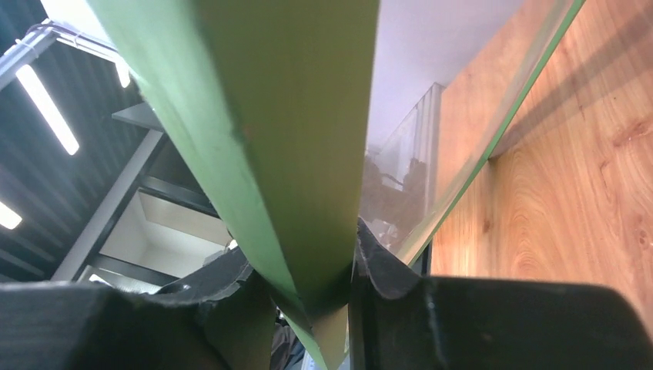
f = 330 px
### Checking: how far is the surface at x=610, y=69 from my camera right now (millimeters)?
311 millimeters

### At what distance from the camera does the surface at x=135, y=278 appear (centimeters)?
379.3 centimeters

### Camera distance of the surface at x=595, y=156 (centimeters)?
29.3 centimeters

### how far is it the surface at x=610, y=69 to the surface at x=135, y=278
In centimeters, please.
442.5 centimeters

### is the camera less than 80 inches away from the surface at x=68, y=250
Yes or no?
No

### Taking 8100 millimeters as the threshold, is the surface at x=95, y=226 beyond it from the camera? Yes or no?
No

